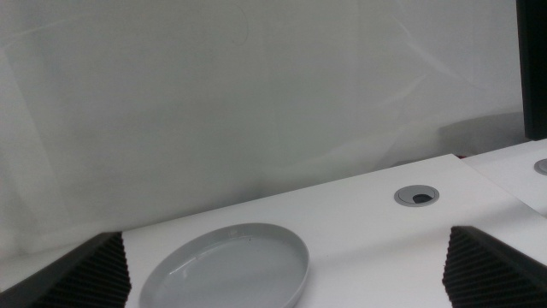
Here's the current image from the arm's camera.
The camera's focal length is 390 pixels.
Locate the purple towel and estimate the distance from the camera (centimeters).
Not visible

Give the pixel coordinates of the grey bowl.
x=227, y=265

